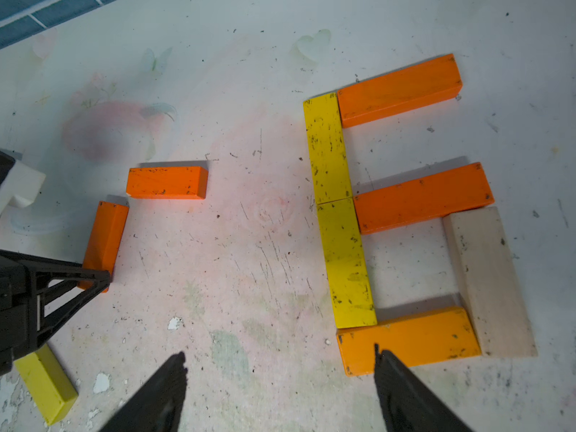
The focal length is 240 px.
Of the spot at x=344, y=343 and the spot at x=216, y=319, nearest the camera position is the spot at x=344, y=343.
Seen from the camera, the spot at x=288, y=59 lies at a depth of 254 mm.
The spot at x=216, y=319 and the spot at x=154, y=367 are 79 mm apart.
In this image, the depth of the spot at x=182, y=123 is roughly 271 mm.
